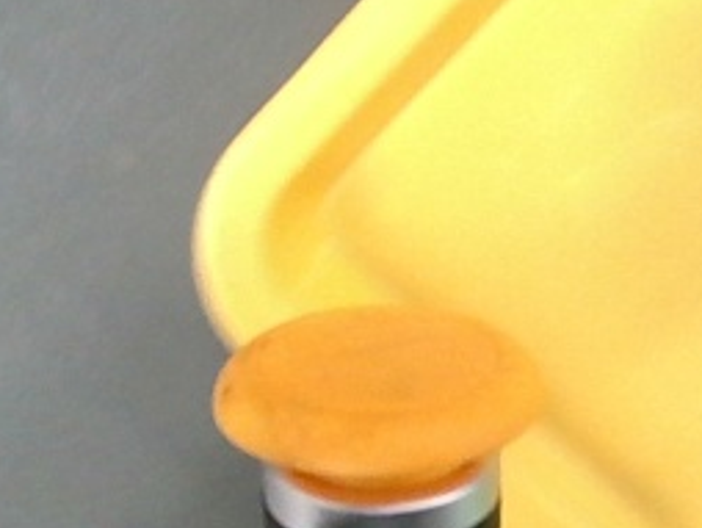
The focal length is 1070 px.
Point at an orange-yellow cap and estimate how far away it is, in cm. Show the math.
Pixel: (368, 402)
Opposite edges: (214, 404), (540, 404)
Apparent size = 540 - 214 = 326 px
Real size: about 3.8 cm
Depth = focal length * real size / apparent size = 1070 * 3.8 / 326 = 12.5 cm
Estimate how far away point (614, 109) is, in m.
0.250
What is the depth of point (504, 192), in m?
0.255
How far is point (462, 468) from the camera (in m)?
0.124
